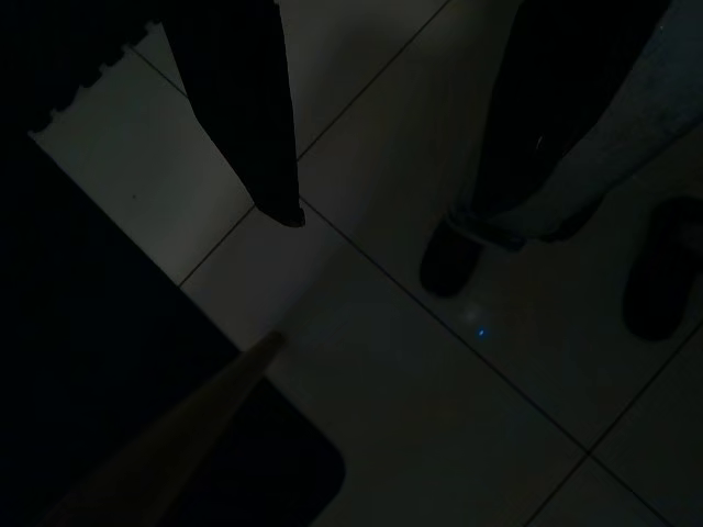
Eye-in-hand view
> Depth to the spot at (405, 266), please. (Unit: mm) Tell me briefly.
The depth is 649mm.
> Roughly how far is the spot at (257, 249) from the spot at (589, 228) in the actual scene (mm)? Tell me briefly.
It's about 489mm.
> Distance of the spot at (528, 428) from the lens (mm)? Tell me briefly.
Roughly 591mm.
